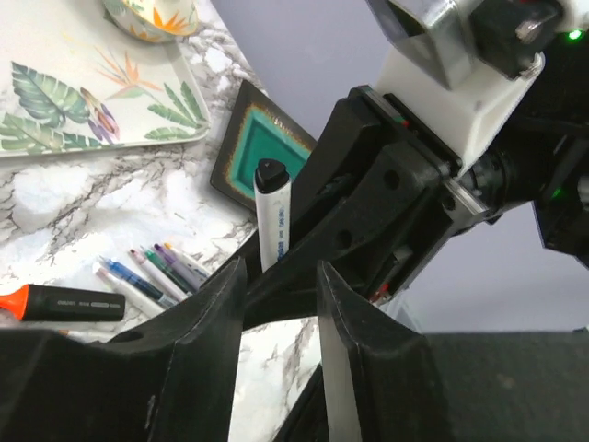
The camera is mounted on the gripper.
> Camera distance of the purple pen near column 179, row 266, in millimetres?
366
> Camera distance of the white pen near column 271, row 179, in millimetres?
121
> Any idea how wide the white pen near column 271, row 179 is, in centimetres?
1.2
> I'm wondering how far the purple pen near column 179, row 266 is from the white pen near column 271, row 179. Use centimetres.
27.5
